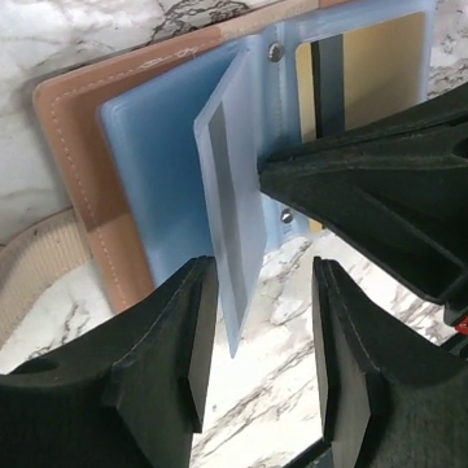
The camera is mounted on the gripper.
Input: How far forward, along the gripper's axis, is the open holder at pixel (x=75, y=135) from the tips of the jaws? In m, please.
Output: It's 0.024m.
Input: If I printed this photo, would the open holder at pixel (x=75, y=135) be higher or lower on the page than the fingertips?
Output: The open holder at pixel (x=75, y=135) is higher in the photo.
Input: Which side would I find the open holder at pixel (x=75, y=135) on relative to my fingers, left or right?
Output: It's left for the open holder at pixel (x=75, y=135).
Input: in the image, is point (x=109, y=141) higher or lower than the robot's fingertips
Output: Point (x=109, y=141) is higher in the image.
